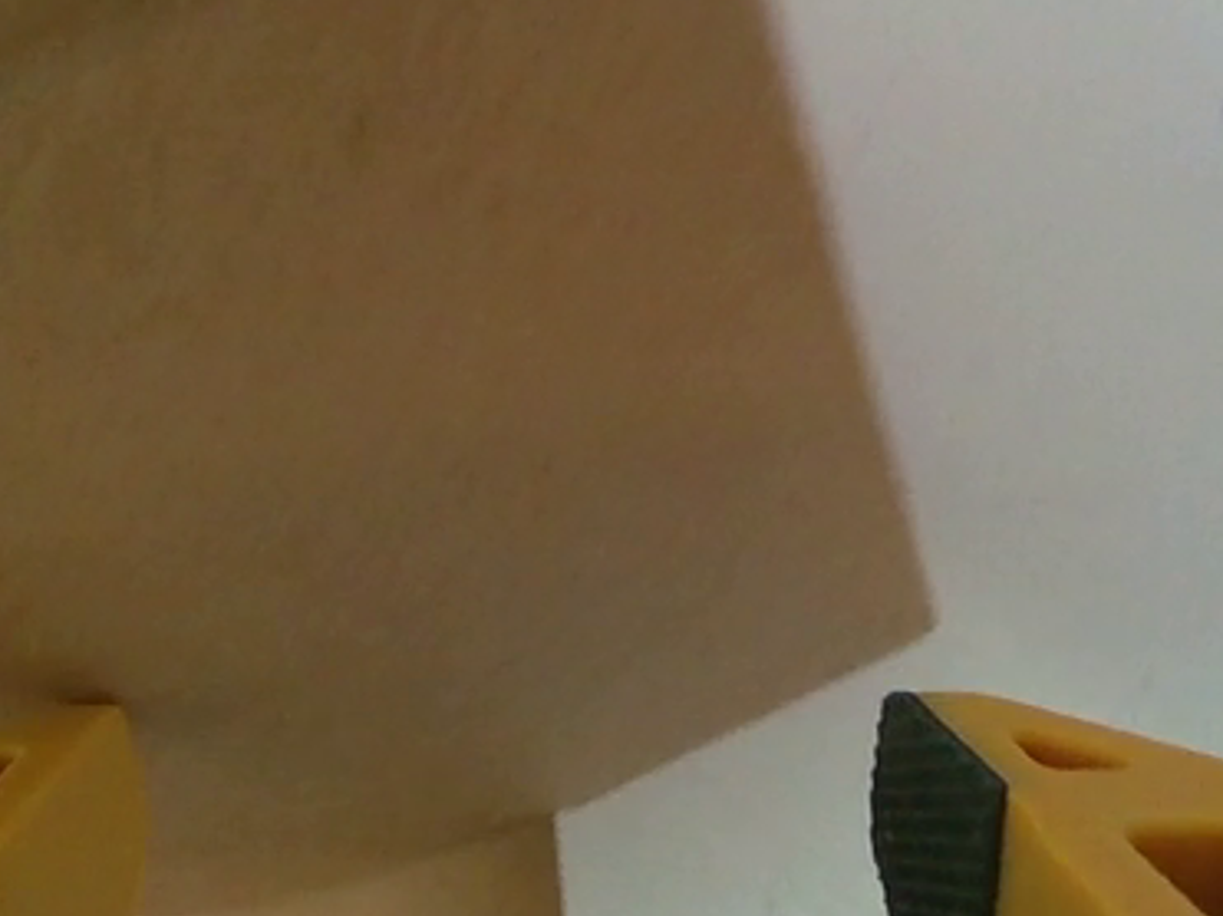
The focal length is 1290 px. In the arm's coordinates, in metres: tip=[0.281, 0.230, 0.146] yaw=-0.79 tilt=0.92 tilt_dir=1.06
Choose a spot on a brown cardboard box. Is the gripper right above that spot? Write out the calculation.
Brown cardboard box: at (298, 334)
Where the gripper would land: (798, 810)
Gap right in the picture ≈ -0.001 m
Gap up in the picture ≈ 0.021 m
Picture right, in the arm's axes = (cos(yaw), sin(yaw)) = (cos(-0.79), sin(-0.79)) = (0.704, -0.710)
Picture up, in the arm's axes = (-sin(yaw), cos(yaw)) = (0.710, 0.704)
Move = gap right · picture right + gap up · picture up = -0.001 · (0.704, -0.710) + 0.021 · (0.710, 0.704) = (0.014, 0.015) m
New position = tip + move = (0.281, 0.230) + (0.014, 0.015) = (0.295, 0.245) m
Length of the move = √(0.014² + 0.015²) = 0.021 m
Lined up (within 0.02 m)? 0.021 ≥ 0.02, so no
